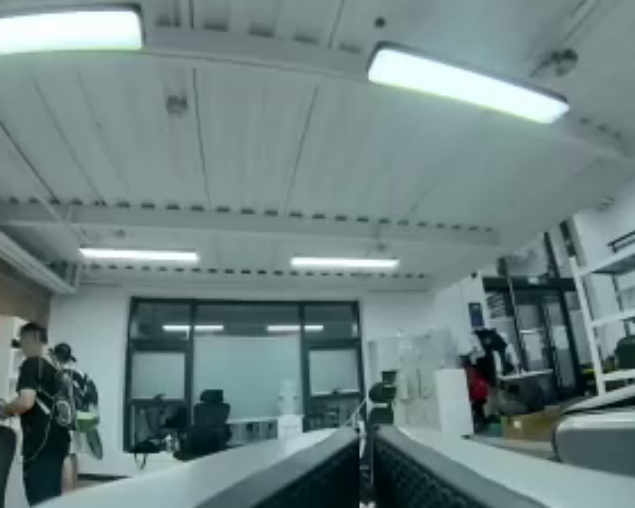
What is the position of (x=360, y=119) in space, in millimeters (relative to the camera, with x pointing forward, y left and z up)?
(2326, -290, 952)

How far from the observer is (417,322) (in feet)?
18.563

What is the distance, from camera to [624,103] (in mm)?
1885

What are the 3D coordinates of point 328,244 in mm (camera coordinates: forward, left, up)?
(4394, -142, 115)

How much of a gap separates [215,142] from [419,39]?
1.612 m

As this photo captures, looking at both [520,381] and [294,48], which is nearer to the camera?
[294,48]

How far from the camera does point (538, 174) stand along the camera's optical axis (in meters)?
2.881

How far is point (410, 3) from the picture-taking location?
1483 mm

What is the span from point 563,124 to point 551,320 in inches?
231.46

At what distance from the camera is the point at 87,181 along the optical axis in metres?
2.869

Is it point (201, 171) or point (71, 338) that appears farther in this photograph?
point (71, 338)

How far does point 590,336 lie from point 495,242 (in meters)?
2.101

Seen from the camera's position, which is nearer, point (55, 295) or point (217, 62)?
point (217, 62)

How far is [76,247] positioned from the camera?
160.52 inches

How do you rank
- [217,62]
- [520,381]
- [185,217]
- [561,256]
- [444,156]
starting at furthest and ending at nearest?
[561,256]
[520,381]
[185,217]
[444,156]
[217,62]

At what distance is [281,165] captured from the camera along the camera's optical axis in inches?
111.30

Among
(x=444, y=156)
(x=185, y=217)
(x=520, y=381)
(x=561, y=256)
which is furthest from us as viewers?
(x=561, y=256)

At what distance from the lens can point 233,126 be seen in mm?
2370

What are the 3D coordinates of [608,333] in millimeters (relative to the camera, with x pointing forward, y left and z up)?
(6264, -6765, -1905)

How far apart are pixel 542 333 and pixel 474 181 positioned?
16.478 ft

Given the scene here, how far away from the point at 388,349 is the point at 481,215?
2.403 metres

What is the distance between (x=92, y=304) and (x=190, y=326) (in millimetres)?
1518

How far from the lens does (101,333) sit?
4.681m
